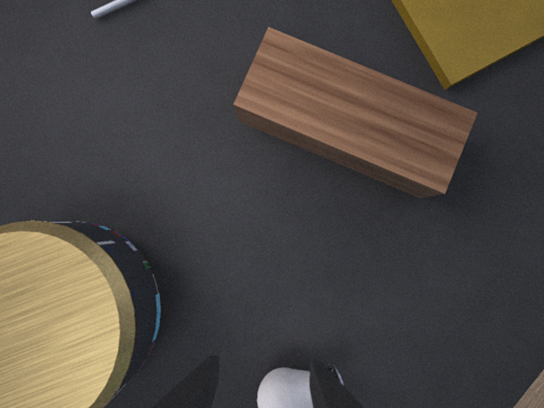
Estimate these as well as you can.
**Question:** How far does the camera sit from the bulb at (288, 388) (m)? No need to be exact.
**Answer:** The bulb at (288, 388) lies at roughly 0.13 m from the camera.

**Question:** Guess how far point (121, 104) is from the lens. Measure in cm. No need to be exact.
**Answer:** Looking through the camera, point (121, 104) is about 16 cm away.

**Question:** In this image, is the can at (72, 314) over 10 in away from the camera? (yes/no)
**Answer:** no

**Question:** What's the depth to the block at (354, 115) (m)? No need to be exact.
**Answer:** In this image, the depth of the block at (354, 115) is roughly 0.13 m.

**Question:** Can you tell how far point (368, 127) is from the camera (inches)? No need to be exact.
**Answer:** Point (368, 127) appears at a camera distance of 5 in.

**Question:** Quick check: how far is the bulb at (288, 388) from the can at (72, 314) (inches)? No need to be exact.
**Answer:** distance from the bulb at (288, 388) to the can at (72, 314) is roughly 4 in

